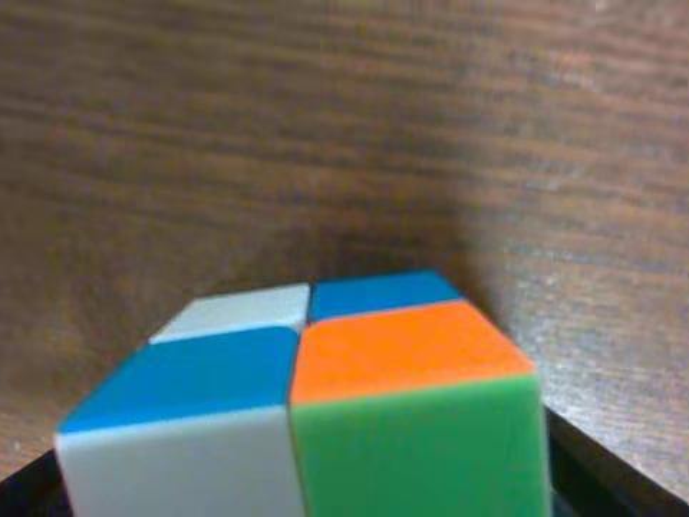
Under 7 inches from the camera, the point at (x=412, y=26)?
yes
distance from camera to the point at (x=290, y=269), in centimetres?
9.4 centimetres
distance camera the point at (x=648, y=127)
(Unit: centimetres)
9.2 centimetres
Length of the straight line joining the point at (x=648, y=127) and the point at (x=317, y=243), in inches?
2.6 inches
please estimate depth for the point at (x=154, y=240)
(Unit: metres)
0.092 metres
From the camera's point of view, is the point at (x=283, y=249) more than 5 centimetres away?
yes
